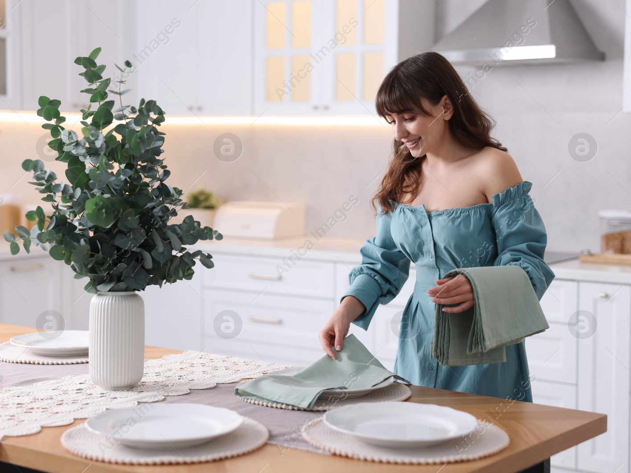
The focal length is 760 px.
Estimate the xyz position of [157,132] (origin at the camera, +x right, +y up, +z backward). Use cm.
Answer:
(-29, 19, -139)

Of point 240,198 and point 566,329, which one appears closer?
point 566,329

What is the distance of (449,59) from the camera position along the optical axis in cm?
316

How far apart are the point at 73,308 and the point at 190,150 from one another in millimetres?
1137

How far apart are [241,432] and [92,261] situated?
17.5 inches

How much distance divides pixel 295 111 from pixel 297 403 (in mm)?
2569

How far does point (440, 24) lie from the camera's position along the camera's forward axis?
363cm

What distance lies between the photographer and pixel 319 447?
1059 mm

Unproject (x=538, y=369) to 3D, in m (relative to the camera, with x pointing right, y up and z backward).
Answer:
(0.83, -0.49, -2.84)

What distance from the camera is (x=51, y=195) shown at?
4.53 ft

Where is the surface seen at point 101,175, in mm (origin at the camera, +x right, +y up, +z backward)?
(-369, 105, -1318)

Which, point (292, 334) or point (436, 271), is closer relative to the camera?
point (436, 271)

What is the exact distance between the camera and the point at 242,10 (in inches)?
149

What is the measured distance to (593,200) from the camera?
3.26 meters

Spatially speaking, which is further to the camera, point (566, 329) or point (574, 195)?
point (574, 195)

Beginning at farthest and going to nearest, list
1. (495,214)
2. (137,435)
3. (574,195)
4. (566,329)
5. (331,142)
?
(331,142)
(574,195)
(566,329)
(495,214)
(137,435)

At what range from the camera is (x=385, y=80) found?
1.67 metres

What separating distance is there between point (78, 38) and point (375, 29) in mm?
1515

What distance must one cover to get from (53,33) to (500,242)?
288 cm

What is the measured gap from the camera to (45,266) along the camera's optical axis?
363 centimetres

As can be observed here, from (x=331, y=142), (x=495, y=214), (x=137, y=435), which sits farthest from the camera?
(x=331, y=142)

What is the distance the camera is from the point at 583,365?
276cm

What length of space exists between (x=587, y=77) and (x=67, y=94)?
2.46 metres
